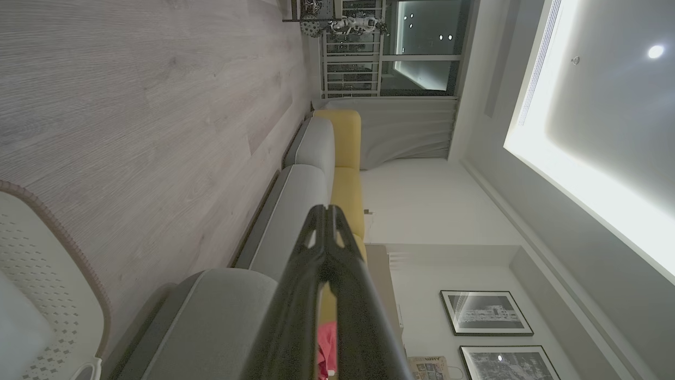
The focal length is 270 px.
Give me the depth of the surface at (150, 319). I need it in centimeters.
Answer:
67 centimeters
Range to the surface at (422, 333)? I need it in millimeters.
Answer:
2143 millimeters
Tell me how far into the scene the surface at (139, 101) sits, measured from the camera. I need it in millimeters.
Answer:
623 millimeters
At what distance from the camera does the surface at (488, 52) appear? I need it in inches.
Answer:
125 inches
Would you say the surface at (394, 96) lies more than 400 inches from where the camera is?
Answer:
no
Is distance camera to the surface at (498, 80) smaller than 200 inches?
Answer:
yes
